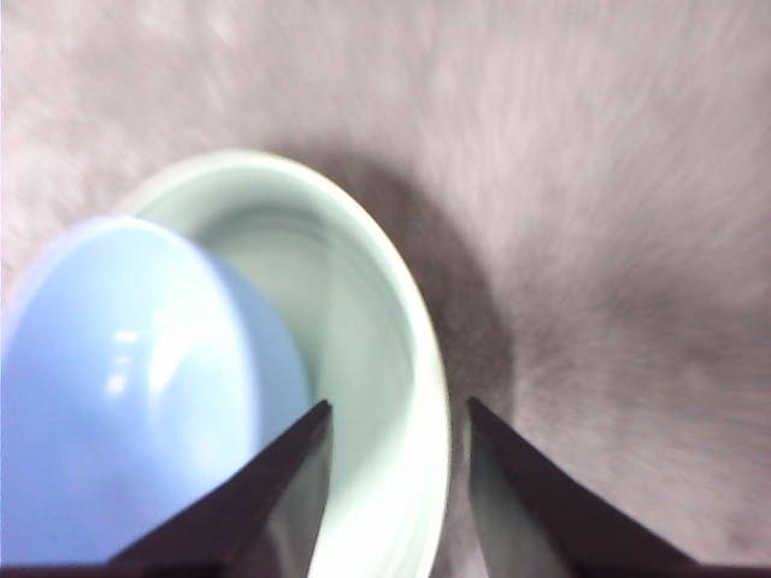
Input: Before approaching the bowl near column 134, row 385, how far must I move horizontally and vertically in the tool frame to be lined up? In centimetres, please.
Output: 10.7 cm to the left; 4.6 cm down
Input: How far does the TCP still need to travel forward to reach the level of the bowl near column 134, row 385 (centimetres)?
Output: 8.9 cm
